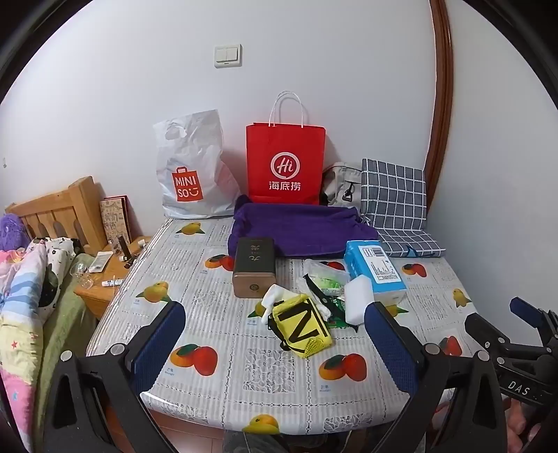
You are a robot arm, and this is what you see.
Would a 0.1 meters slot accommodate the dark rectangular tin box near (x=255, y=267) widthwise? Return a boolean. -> True
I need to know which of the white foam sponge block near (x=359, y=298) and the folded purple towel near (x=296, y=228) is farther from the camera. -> The folded purple towel.
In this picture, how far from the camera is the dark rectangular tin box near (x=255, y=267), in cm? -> Approx. 39.6 centimeters.
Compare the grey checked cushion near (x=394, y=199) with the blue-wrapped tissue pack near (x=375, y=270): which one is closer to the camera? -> The blue-wrapped tissue pack.
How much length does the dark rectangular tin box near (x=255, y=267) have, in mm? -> Approx. 128 millimeters.
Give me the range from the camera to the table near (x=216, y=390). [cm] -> Approx. 25.9 centimeters.
